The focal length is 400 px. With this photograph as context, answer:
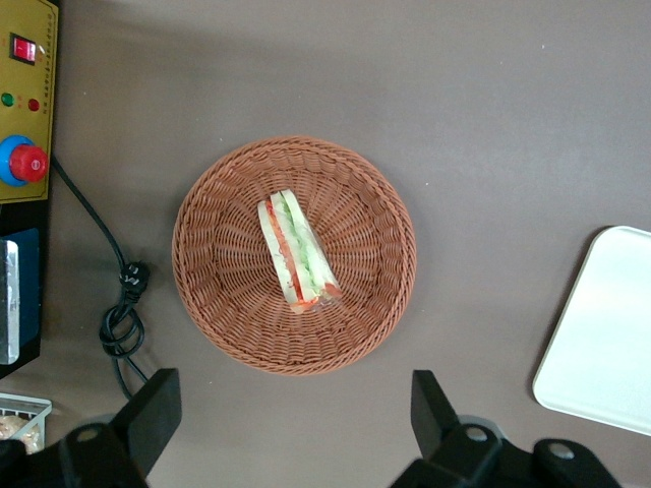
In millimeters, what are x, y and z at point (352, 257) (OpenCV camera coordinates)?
(31, 11, 514)

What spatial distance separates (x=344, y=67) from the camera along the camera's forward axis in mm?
485

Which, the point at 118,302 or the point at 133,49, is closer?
the point at 133,49

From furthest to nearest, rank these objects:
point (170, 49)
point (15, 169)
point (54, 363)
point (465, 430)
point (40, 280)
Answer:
point (54, 363) → point (40, 280) → point (170, 49) → point (15, 169) → point (465, 430)

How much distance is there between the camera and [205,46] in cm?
48.8

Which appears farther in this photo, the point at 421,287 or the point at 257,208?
the point at 421,287

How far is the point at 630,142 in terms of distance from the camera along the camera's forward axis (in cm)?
48.6

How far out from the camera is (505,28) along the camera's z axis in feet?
1.539

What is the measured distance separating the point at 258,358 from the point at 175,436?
222 mm

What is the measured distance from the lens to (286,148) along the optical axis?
456mm

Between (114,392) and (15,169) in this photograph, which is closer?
(15,169)

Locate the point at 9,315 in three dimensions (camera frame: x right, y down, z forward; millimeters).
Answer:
(-384, 80, 473)

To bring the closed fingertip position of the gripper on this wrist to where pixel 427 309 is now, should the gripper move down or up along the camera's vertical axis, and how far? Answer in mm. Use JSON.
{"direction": "down", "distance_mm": 30}

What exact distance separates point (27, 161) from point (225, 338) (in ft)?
1.008

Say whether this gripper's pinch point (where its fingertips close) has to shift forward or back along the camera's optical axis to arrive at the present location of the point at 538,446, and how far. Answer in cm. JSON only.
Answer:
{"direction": "back", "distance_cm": 6.5}

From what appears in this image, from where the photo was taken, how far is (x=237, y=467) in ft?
1.958

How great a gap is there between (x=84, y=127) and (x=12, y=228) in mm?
153

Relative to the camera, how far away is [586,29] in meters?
0.465

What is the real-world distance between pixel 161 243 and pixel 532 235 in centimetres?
49.5

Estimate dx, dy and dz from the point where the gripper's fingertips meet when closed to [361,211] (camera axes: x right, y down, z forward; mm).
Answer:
(54, -99, 335)

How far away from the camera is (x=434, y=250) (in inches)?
20.55

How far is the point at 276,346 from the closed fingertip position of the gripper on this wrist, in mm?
364

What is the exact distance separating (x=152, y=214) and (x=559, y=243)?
54.2 cm

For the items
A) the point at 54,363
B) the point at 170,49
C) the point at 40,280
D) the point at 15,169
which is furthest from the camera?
the point at 54,363

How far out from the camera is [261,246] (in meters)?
0.522

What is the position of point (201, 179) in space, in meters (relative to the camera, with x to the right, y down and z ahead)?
(-0.150, -0.083, 0.467)

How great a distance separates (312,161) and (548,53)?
12.30 inches
